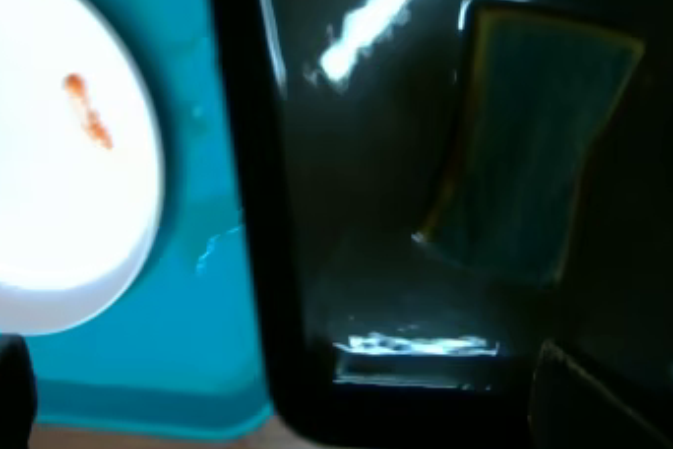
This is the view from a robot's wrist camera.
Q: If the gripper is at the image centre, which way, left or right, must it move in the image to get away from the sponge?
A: left
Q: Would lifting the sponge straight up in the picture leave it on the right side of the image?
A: yes
